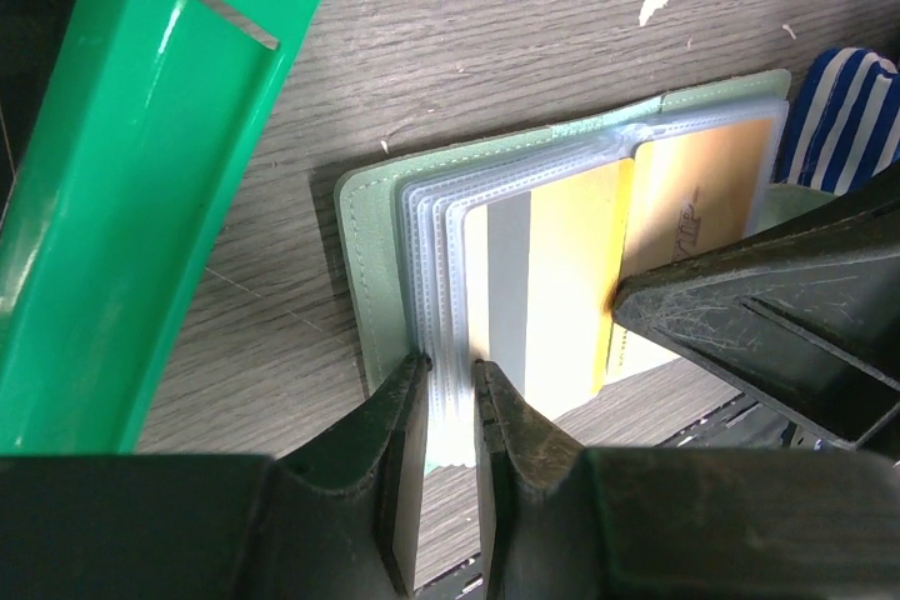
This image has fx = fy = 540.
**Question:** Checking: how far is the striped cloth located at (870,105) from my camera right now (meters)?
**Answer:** 0.176

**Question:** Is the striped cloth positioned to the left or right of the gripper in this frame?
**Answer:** right

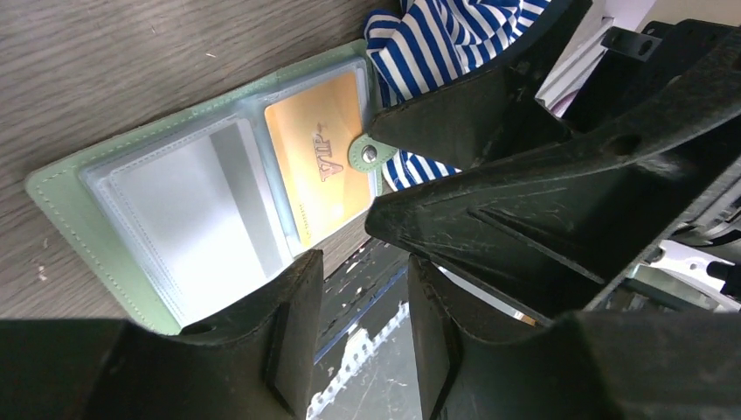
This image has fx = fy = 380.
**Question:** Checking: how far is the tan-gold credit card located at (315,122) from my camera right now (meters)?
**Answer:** 0.184

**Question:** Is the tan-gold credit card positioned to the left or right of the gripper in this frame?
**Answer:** left

